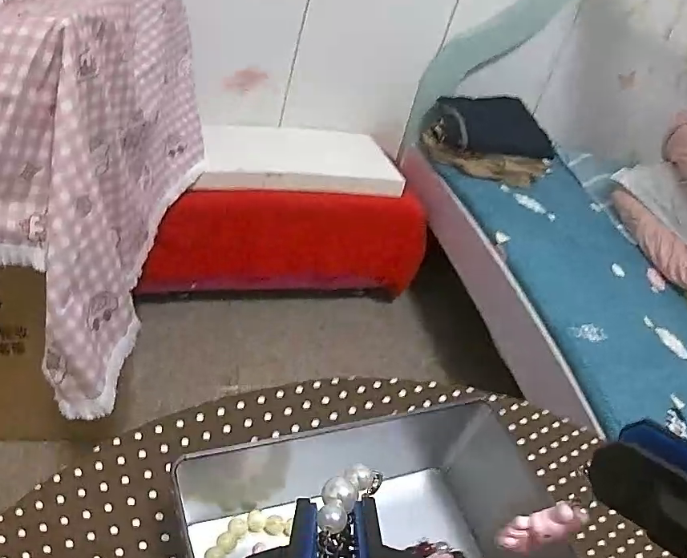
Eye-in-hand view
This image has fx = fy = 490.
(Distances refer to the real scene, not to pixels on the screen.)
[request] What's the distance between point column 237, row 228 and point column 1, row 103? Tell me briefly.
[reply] Straight line: 72.9 centimetres.
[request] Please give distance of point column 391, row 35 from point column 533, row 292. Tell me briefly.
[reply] Close to 82.4 centimetres.
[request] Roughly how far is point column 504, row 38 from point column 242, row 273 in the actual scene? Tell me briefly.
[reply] About 102.7 centimetres, straight-line.
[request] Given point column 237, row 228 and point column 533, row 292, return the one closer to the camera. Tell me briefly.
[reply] Point column 533, row 292 is closest.
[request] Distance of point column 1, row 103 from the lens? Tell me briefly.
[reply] The camera is 45.3 centimetres from point column 1, row 103.
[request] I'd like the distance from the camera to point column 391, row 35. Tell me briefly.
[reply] Maybe 128.7 centimetres.
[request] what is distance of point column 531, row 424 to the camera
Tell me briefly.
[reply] Point column 531, row 424 sits about 29.7 centimetres away.
